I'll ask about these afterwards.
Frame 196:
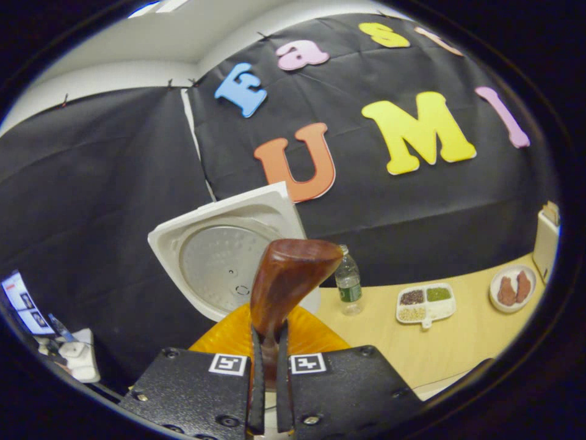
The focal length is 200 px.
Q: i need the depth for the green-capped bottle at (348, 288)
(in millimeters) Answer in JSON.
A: {"answer_mm": 460}
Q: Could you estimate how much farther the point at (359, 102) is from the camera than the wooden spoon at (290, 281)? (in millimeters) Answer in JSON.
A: {"answer_mm": 514}
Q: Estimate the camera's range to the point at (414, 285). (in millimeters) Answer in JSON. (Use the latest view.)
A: {"answer_mm": 531}
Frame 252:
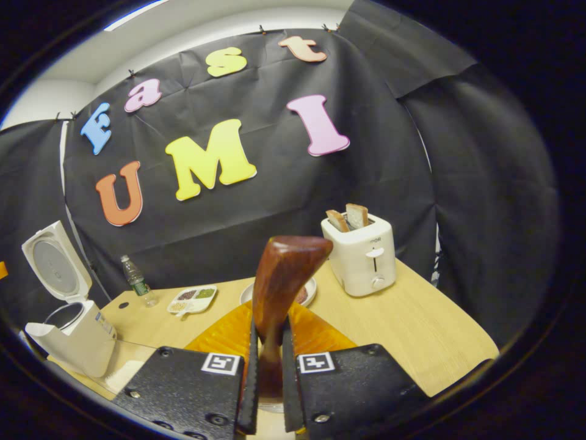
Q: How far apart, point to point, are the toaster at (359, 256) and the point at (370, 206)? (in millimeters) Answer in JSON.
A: {"answer_mm": 478}
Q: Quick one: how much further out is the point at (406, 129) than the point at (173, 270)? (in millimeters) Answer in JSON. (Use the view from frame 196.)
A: {"answer_mm": 331}
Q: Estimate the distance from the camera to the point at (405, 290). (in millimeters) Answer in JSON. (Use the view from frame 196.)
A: {"answer_mm": 499}
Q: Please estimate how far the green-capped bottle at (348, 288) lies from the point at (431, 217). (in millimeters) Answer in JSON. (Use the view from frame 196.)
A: {"answer_mm": 418}
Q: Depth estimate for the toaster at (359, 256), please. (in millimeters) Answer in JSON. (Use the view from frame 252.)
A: {"answer_mm": 387}
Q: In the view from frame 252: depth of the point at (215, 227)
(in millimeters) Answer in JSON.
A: {"answer_mm": 762}
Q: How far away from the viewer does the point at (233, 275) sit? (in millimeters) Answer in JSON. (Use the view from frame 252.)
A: {"answer_mm": 793}
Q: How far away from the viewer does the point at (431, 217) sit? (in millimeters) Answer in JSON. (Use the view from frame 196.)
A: {"answer_mm": 564}
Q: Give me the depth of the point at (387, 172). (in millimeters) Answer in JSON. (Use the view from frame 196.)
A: {"answer_mm": 617}
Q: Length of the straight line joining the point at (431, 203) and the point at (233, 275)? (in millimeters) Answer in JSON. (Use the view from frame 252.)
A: {"answer_mm": 1017}
